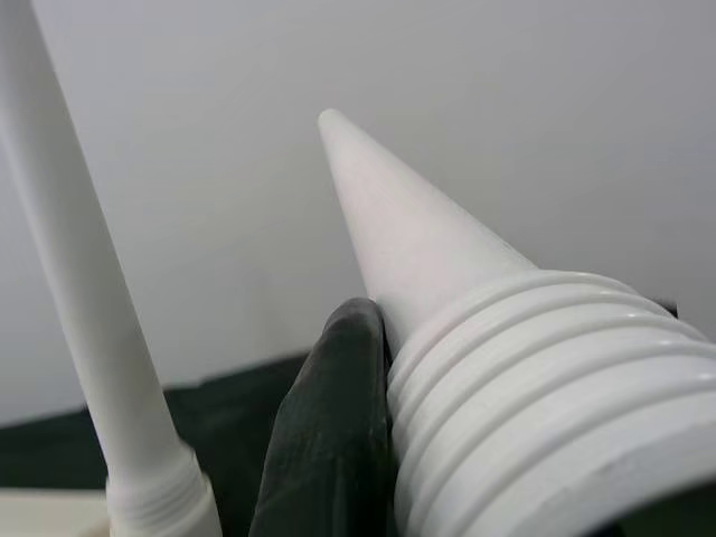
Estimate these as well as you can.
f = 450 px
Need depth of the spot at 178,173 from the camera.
0.467 m
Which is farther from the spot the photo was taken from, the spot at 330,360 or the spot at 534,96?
The spot at 534,96
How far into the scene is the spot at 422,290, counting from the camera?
0.080 m
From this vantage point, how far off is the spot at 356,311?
0.078 m
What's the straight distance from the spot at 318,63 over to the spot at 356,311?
0.413 m
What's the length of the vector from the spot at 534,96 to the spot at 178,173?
0.365 m
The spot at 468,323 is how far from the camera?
0.064 m
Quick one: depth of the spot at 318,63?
0.437 m
